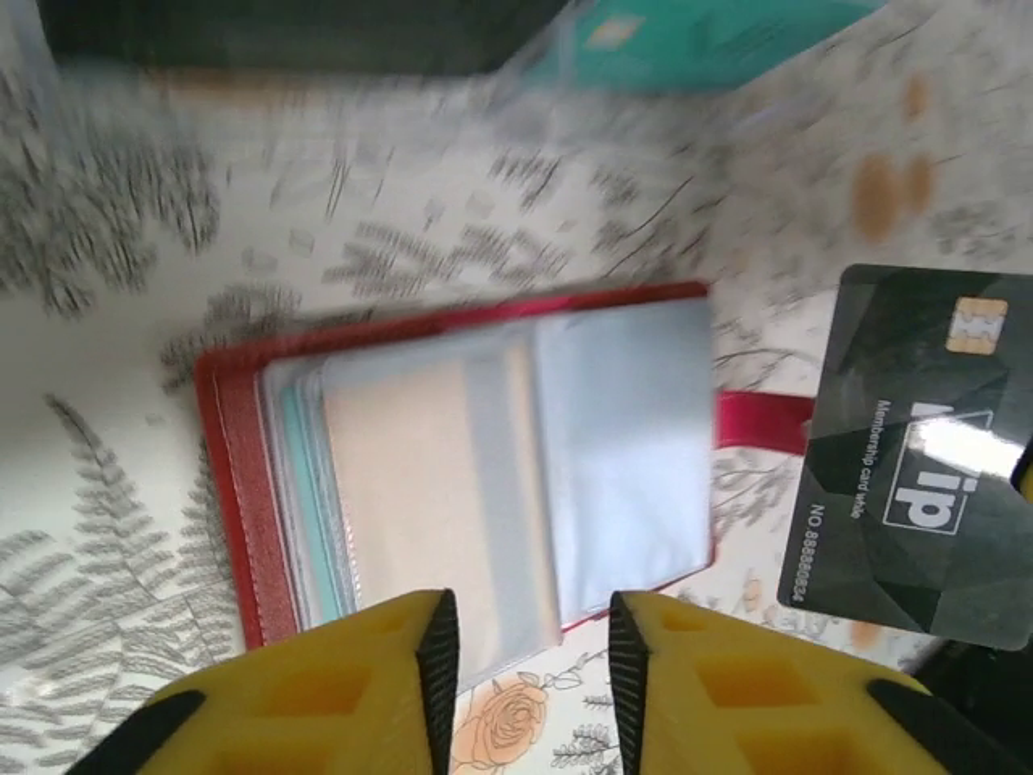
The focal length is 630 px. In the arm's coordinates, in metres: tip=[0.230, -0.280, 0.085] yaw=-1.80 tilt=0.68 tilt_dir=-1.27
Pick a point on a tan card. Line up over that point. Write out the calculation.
Tan card: at (410, 486)
Where the gripper would land: (372, 508)
Error right in the image ≈ 0.010 m
Error up in the image ≈ 0.003 m
Image right, in the arm's axes = (cos(yaw), sin(yaw)) = (cos(-1.80), sin(-1.80)) = (-0.227, -0.974)
Image up, in the arm's axes = (-sin(yaw), cos(yaw)) = (0.974, -0.227)
Move = error right × image right + error up × image up = 0.010 × (-0.227, -0.974) + 0.003 × (0.974, -0.227) = (0.001, -0.010) m
New position = tip + move = (0.230, -0.280) + (0.001, -0.010) = (0.231, -0.290) m
Distance to move = √(0.001² + (-0.010)²) = 0.010 m
Lined up before moving (within 0.02 m)? 0.010 < 0.02, so yes
